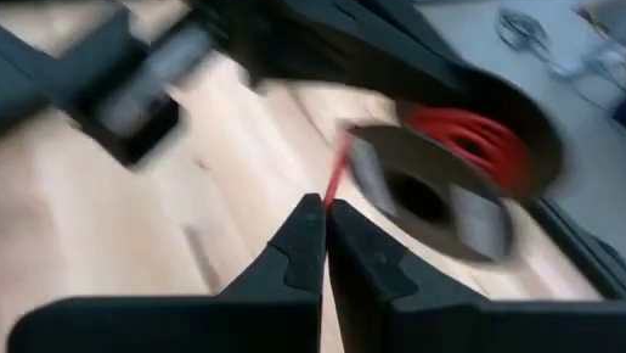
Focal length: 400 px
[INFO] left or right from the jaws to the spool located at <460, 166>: right
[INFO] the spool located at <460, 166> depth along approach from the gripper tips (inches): 0.6
